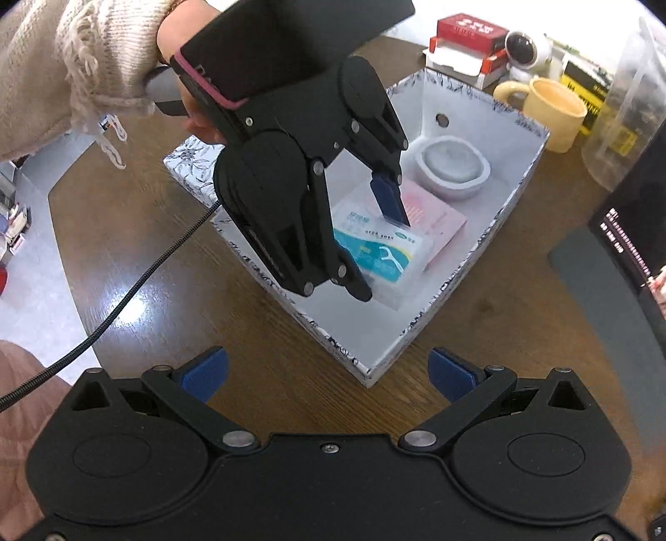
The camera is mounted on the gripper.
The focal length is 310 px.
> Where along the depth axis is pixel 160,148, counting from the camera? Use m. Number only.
0.436
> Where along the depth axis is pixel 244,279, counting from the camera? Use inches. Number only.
11.9
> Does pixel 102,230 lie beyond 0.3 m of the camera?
yes
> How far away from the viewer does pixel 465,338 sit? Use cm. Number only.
24.7
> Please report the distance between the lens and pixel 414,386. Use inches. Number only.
9.3
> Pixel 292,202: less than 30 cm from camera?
yes
